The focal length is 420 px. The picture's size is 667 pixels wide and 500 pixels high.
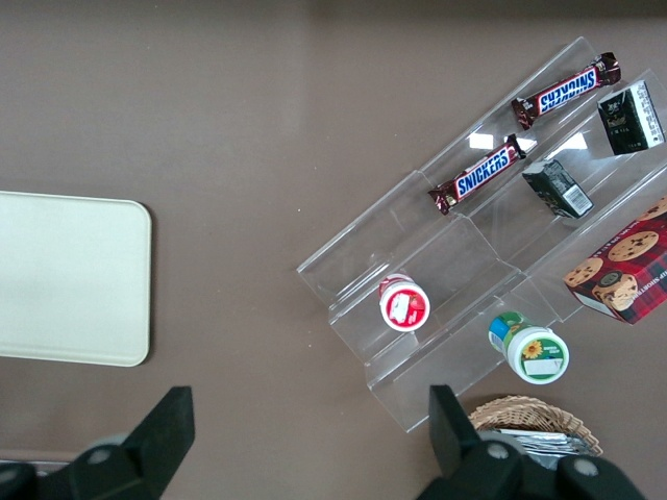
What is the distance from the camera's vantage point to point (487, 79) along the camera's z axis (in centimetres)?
57.4

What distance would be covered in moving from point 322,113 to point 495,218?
288 mm

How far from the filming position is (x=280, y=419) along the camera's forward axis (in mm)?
650

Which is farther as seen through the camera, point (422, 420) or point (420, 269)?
point (420, 269)

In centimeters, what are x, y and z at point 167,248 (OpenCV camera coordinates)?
(-26.0, 0.2, 62.4)

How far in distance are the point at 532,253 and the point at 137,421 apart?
65.9cm

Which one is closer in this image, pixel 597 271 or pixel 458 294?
pixel 597 271

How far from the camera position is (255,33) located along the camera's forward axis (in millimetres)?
579

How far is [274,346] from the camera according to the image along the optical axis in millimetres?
633

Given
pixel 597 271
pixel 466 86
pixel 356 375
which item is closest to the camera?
pixel 597 271

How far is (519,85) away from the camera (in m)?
0.57

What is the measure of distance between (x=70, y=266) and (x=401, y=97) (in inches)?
21.87

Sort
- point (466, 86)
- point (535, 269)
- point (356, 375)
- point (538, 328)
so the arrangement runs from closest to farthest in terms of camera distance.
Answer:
point (538, 328), point (535, 269), point (466, 86), point (356, 375)

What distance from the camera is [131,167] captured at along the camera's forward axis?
24.12 inches

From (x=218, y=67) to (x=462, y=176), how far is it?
372mm

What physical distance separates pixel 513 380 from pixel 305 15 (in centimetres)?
60.5

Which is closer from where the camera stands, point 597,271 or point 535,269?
point 597,271

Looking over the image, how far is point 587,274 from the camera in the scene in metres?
0.45

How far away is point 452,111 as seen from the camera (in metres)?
0.58

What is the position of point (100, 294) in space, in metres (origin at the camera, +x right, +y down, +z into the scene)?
(-0.366, 0.072, 0.636)

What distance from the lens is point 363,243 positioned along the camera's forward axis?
605 millimetres

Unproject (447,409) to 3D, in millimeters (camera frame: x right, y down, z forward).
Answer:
(31, 47, 119)

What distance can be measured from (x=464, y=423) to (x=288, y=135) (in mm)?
536
